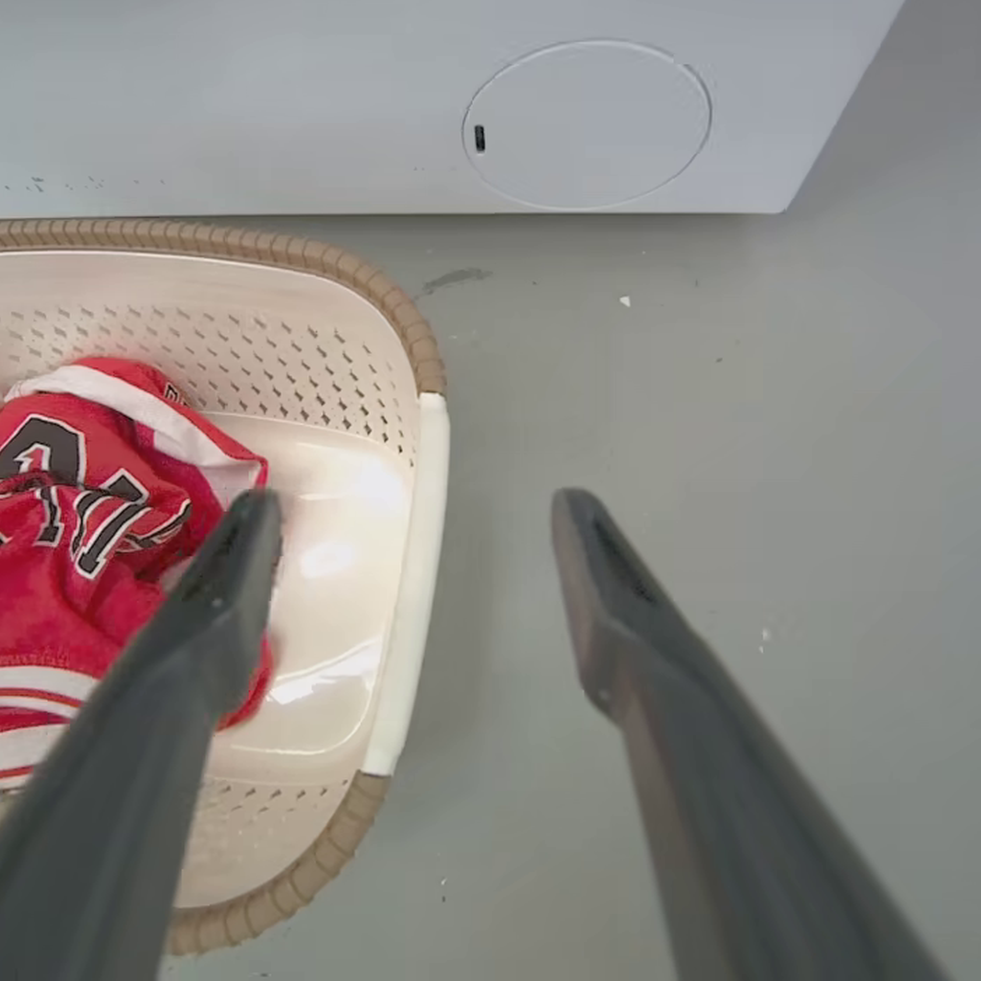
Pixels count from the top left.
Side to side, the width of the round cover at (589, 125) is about 11.7 centimetres.
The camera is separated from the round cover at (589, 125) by 33.6 centimetres.
